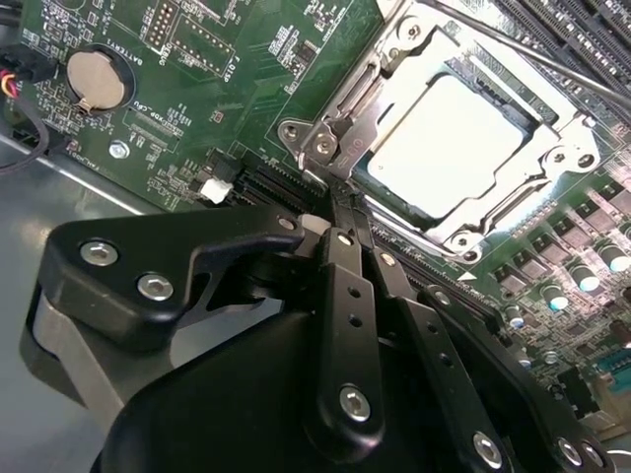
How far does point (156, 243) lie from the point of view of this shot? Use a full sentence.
Judging by eye, point (156, 243) is 3.1 in from the camera.
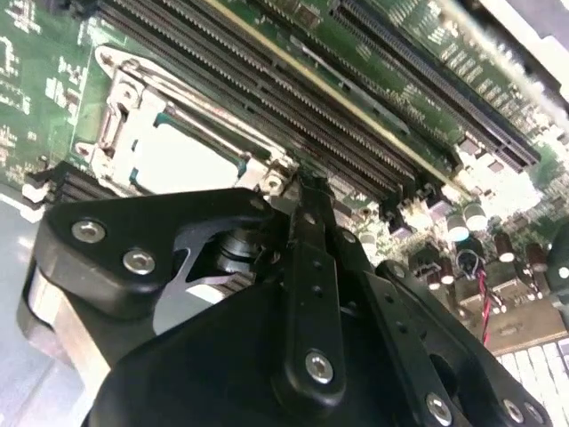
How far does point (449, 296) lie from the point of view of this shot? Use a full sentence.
Judging by eye, point (449, 296) is 7.2 in from the camera.
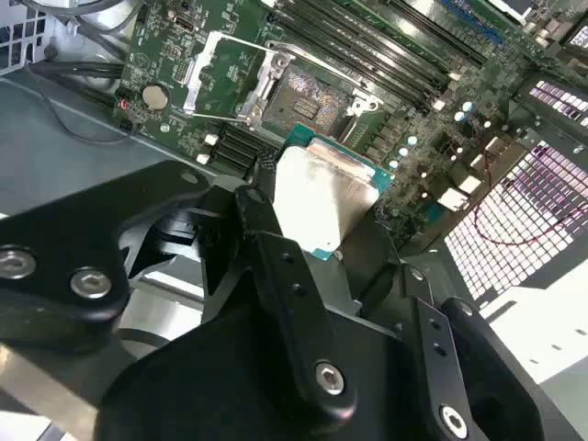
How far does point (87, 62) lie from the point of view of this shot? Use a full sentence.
Judging by eye, point (87, 62) is 11.6 in from the camera.
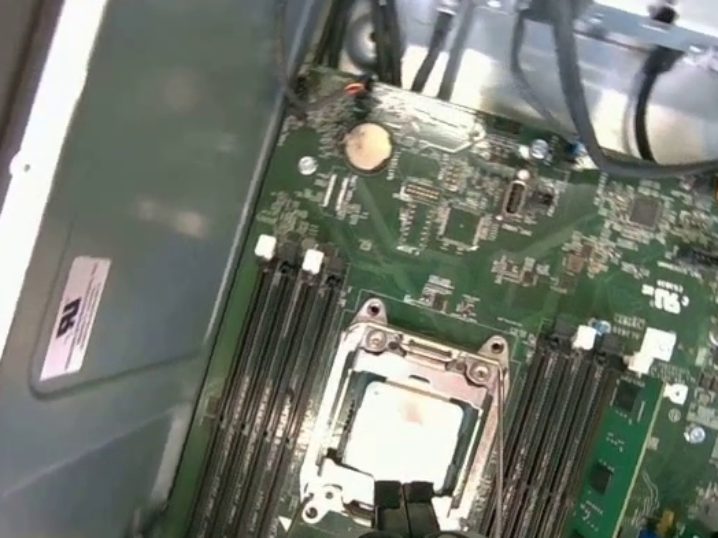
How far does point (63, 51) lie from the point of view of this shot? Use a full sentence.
Judging by eye, point (63, 51) is 3.7 in from the camera.
